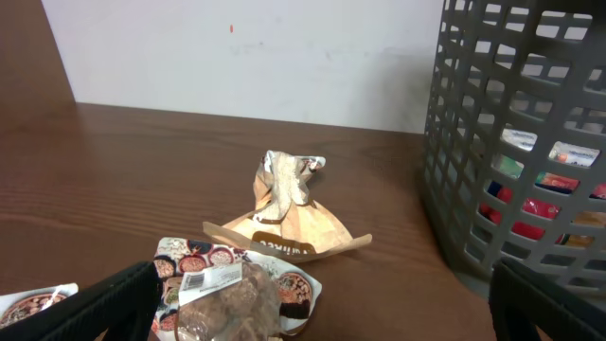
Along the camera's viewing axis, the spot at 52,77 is 59.2 centimeters out.
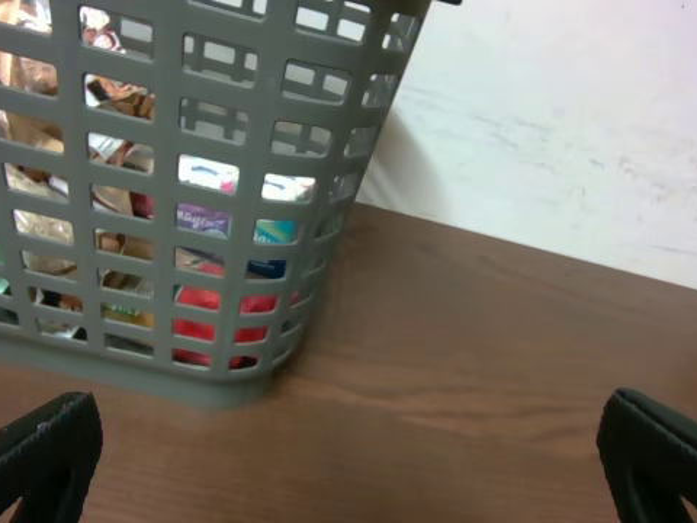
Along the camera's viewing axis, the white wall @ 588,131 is 55.5 centimeters out.
